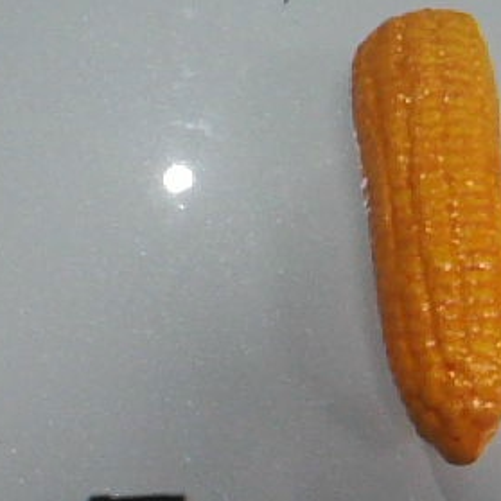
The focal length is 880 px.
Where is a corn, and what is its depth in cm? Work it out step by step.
Pixel: (426, 108)
Opposite edges: (413, 13), (472, 459)
Apparent span = sqrt((472 - 413)^2 + (459 - 13)^2) = 450 px
Real span ≈ 13.2 cm
Distance = focal length * real span / apparent span = 880 * 13.2 / 450 = 25.8 cm
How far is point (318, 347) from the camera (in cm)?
27.4
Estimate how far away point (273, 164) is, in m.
0.298
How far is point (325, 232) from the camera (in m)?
0.288
